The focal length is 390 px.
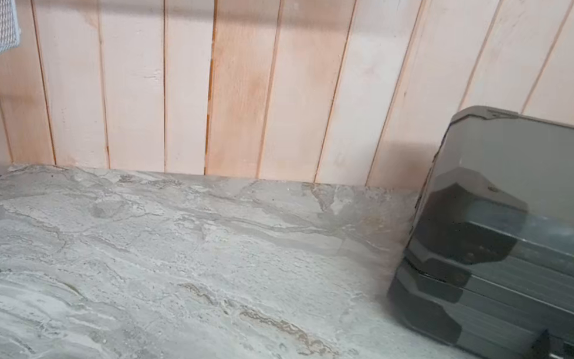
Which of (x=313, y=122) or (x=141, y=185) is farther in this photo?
(x=313, y=122)

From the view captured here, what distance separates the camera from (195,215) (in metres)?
0.376

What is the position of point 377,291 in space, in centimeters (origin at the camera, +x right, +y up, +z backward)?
(6.8, -8.5, -33.1)

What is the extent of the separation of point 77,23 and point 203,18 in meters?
0.124

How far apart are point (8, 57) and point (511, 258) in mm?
450

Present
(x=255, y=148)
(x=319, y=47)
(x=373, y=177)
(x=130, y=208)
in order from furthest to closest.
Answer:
1. (x=373, y=177)
2. (x=255, y=148)
3. (x=319, y=47)
4. (x=130, y=208)

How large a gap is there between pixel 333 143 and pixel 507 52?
7.07 inches

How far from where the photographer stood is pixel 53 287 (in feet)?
0.854

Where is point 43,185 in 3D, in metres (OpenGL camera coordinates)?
(-0.257, -0.003, -0.376)

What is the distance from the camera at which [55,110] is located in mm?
399

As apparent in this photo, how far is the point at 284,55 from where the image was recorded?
432mm

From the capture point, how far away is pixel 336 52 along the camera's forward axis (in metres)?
0.442

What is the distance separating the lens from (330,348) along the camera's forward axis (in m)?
0.269

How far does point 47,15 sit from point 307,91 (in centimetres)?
27.2

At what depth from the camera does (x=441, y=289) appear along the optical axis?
0.273 meters

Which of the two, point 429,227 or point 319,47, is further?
point 319,47

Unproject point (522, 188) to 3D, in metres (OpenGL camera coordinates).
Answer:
(0.132, -0.008, -0.272)

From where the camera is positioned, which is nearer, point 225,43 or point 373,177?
point 225,43

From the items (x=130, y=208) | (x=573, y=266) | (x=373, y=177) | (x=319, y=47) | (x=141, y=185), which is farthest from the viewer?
(x=373, y=177)

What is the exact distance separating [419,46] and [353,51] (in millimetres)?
65

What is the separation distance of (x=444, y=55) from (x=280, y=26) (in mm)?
170

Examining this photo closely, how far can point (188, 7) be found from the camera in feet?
1.291

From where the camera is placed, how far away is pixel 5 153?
400mm
